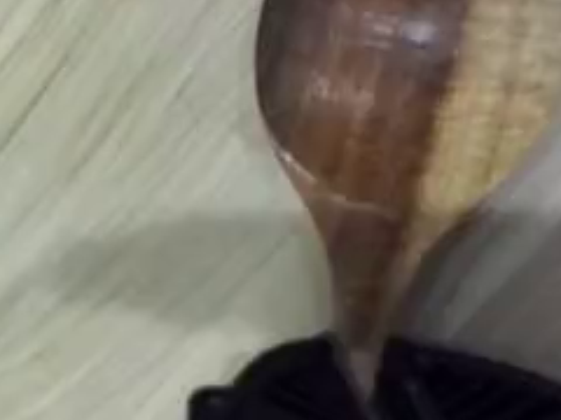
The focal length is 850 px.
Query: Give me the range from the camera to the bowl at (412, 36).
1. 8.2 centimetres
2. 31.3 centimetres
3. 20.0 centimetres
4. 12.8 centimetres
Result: 3.
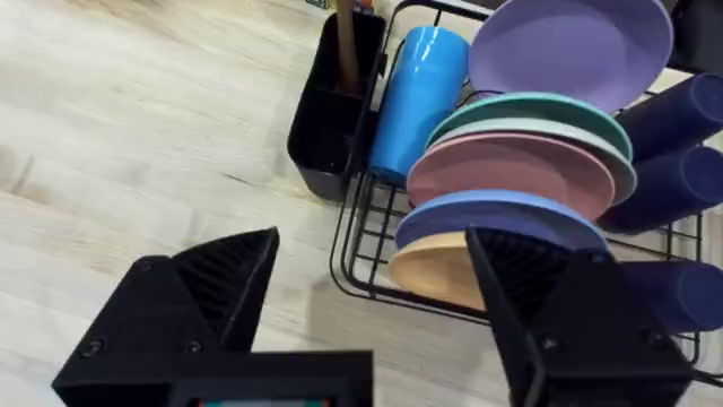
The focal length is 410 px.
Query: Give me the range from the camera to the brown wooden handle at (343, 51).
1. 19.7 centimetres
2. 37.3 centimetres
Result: 2.
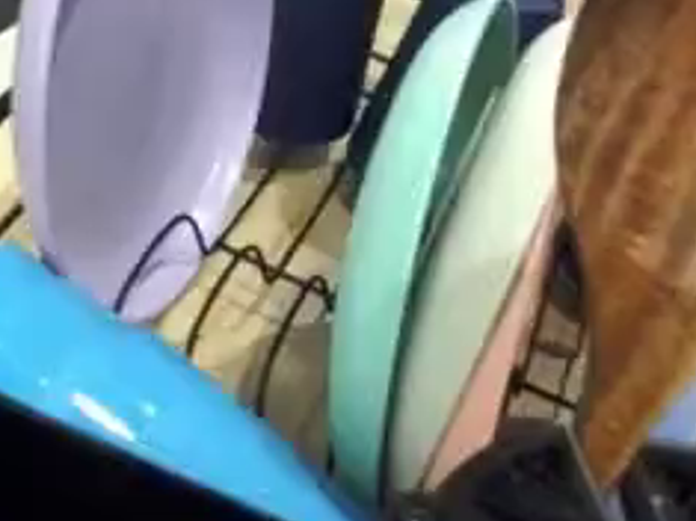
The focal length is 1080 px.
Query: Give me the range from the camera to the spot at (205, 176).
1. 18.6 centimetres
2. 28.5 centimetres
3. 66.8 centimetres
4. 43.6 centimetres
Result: 4.
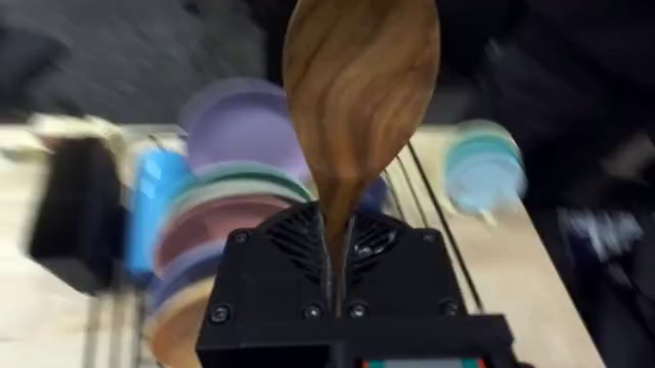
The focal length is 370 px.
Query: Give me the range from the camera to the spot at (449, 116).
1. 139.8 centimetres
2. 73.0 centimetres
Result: 1.
